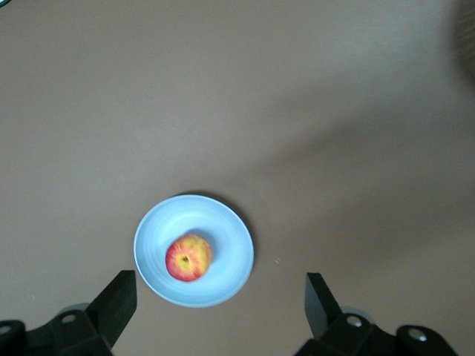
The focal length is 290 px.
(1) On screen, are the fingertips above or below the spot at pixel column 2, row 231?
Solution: In the picture, the fingertips are below the spot at pixel column 2, row 231.
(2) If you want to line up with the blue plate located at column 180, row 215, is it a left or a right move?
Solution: Left!
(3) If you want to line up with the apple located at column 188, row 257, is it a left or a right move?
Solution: Left!
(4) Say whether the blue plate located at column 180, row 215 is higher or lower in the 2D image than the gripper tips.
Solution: In the 2D image, the blue plate located at column 180, row 215 appears higher than the gripper tips.
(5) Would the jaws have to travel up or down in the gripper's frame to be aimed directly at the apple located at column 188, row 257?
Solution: You'd move down.
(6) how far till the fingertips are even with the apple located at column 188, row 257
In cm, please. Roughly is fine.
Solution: Something like 27 cm.
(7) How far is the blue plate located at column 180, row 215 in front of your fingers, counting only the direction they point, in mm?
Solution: That'd be 320 mm.
